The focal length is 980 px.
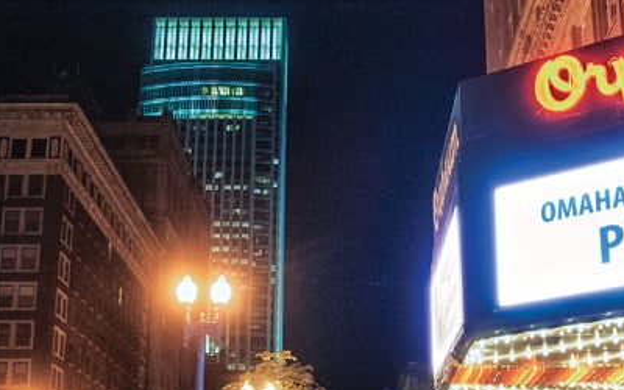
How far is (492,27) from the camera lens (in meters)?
51.6

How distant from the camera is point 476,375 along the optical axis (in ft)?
61.6

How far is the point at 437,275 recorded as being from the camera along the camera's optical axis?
1936cm

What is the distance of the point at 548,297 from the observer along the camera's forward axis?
1401 cm

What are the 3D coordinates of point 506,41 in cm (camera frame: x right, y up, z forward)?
(928, 731, 4656)

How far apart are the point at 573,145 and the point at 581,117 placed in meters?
0.56

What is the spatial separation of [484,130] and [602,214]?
2767 mm

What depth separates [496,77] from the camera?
16.1 metres

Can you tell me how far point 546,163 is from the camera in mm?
14523

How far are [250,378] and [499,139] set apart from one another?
25.0m

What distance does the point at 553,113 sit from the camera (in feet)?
49.2

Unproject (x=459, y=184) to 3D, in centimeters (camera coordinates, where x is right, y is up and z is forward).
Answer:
(236, 16, 1554)

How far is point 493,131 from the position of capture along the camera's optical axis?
51.2ft

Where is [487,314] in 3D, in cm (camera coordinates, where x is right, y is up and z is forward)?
(266, -180, 1459)

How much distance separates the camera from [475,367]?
17964 mm
